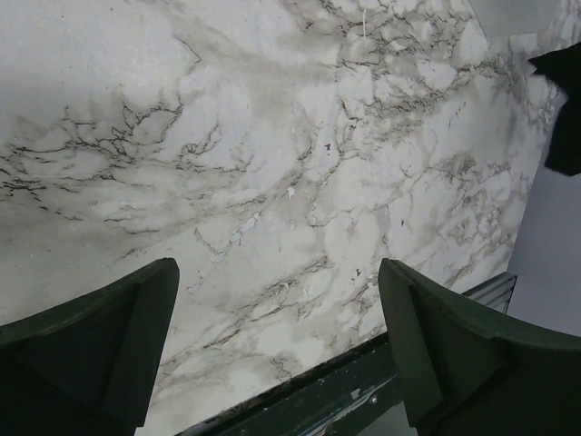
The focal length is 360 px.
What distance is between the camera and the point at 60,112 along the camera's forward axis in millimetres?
154

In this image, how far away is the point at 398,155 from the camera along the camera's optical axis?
1.120 feet

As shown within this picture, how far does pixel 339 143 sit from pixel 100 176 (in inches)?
6.86

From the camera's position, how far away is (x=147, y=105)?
0.178 metres

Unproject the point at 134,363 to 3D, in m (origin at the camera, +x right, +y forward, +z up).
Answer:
(-0.048, 0.107, -0.043)

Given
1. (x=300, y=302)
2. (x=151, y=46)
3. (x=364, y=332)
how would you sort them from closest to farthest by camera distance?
1. (x=151, y=46)
2. (x=300, y=302)
3. (x=364, y=332)

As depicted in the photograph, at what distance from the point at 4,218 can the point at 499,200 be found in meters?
0.625

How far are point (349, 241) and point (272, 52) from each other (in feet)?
0.575

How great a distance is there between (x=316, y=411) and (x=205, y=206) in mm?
272

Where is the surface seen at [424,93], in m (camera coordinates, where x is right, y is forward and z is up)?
(0.126, 0.341, 0.124)

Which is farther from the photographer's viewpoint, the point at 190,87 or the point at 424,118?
the point at 424,118

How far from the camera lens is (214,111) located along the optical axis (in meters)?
0.203

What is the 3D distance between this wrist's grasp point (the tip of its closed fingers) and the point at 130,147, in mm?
99

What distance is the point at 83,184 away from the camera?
0.552 ft

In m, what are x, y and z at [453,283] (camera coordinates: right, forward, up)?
(0.244, 0.539, -0.093)

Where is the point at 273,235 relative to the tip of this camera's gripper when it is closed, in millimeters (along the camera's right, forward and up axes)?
(-8, 112, 9)

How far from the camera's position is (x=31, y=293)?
167 mm

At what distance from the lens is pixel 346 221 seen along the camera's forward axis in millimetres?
314

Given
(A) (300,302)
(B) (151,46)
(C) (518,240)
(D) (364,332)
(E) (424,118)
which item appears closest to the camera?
(B) (151,46)

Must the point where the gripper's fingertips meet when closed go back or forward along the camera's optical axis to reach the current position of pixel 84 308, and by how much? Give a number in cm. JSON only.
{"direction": "back", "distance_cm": 5.9}

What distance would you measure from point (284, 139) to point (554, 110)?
636mm

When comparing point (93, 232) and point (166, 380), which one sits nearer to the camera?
point (93, 232)

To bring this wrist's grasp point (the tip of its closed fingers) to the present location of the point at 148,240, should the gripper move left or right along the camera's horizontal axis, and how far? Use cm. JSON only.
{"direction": "left", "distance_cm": 7.4}

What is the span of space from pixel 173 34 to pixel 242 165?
3.21 inches

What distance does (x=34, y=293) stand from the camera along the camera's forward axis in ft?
0.549

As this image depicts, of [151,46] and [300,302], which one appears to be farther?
[300,302]

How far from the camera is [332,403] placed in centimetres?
39.3
